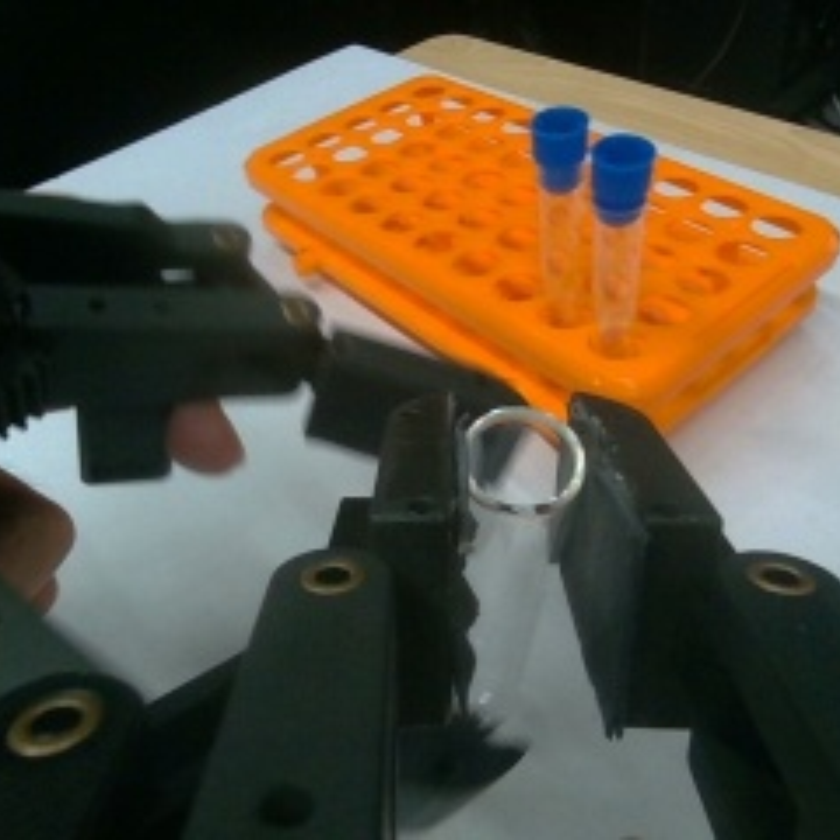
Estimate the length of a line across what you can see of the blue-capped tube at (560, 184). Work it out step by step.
Actual span ≈ 6.8 cm
Endpoints: (560, 106), (560, 323)
Span in the image = 323 - 106 = 217 px
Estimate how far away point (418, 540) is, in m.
0.07
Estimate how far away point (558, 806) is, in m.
0.20
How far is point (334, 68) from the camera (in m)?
0.56
